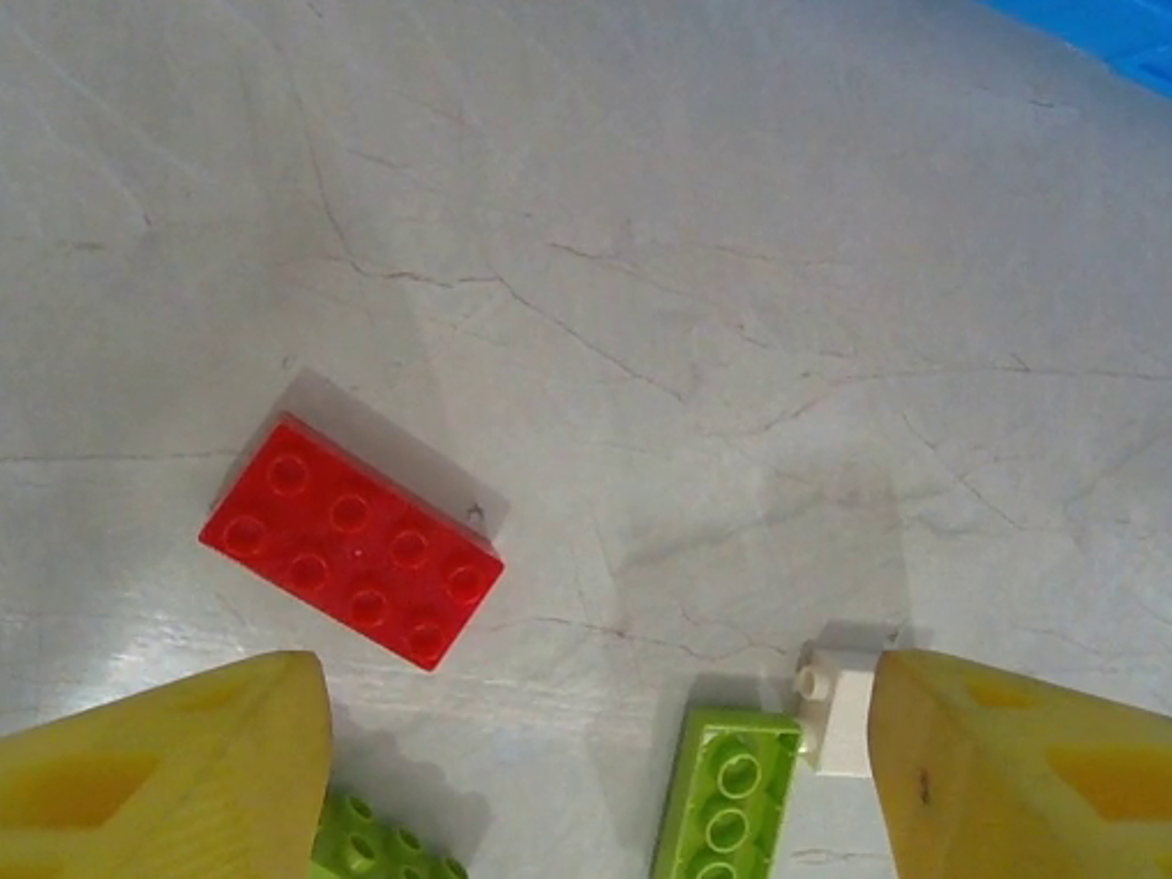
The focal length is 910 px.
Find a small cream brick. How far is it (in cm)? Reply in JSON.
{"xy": [847, 690], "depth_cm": 25.5}
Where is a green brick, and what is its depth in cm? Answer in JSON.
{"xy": [732, 817], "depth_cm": 25.7}
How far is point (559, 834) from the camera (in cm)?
25.2
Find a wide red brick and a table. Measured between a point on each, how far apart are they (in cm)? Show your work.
Wide red brick: at (351, 541), depth ≈ 20.7 cm
Table: at (559, 148), depth ≈ 23.1 cm
Difference in the image plane ≈ 10.6 cm
Depth difference = 23.1 − 20.7 = 2.4 cm
Straight-line distance = √(difference in the image plane² + depth difference²) = √(10.6² + 2.4²) = 10.9 cm
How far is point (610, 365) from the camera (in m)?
0.241
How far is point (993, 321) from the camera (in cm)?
27.4
